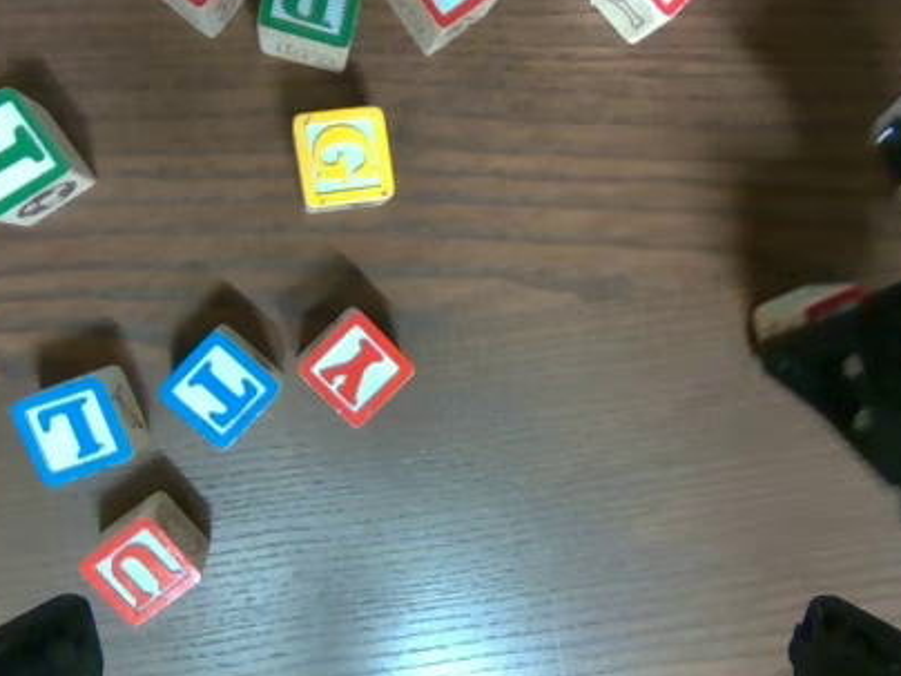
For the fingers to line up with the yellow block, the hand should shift 32 mm to the left.
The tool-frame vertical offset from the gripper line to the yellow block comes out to 37 mm up.
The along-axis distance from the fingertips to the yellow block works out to 179 mm.
